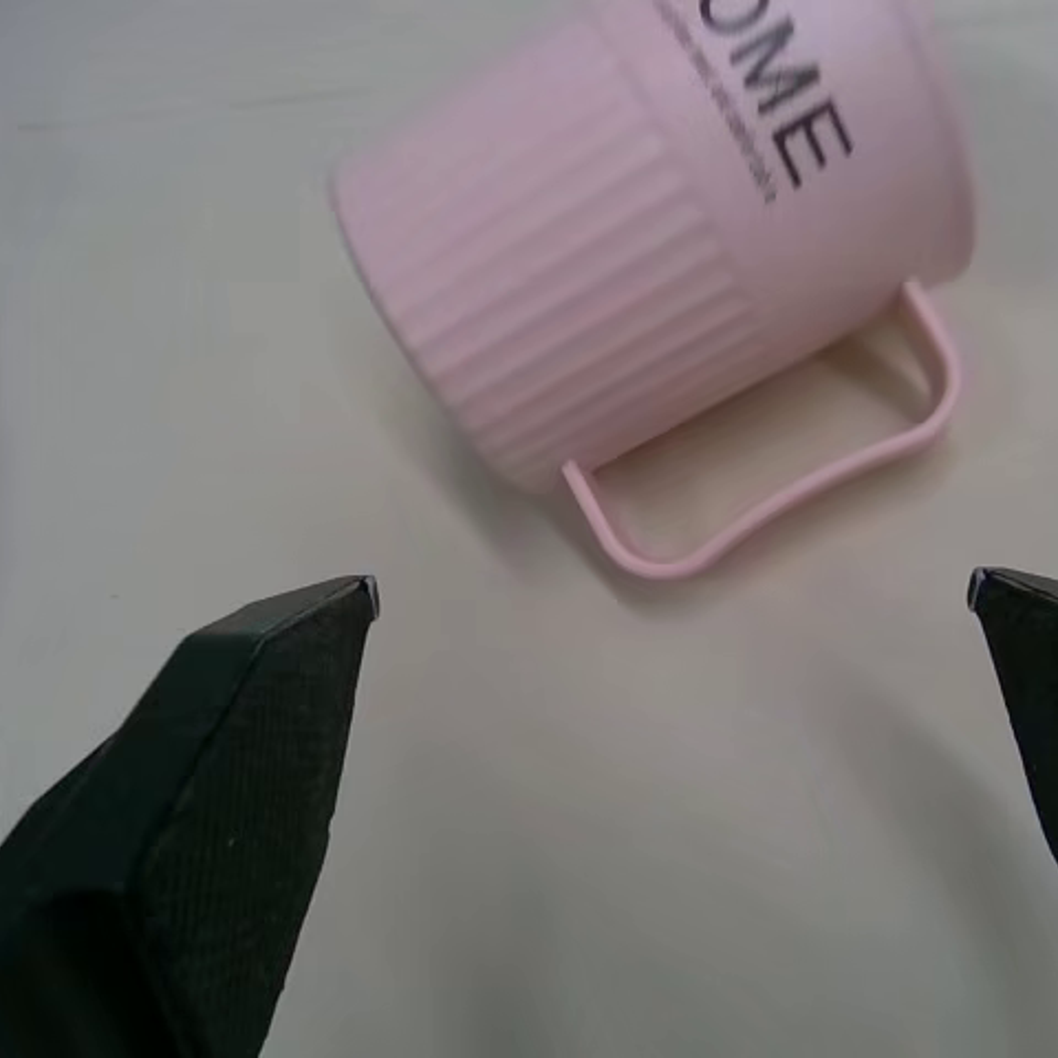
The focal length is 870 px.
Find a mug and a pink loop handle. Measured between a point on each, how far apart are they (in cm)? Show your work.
Mug: at (688, 188), depth: about 13.6 cm
Pink loop handle: at (929, 336), depth: about 15.6 cm
Gap in the image plane: about 4.8 cm
Depth gap = 15.6 - 13.6 = 2.0 cm
Distance = sqrt(gap in the image plane^2 + depth gap^2) = sqrt(4.8^2 + 2.0^2) = 5.2 cm
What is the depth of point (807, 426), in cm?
17.5
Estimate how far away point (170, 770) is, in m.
0.060
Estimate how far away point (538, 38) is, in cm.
14.8
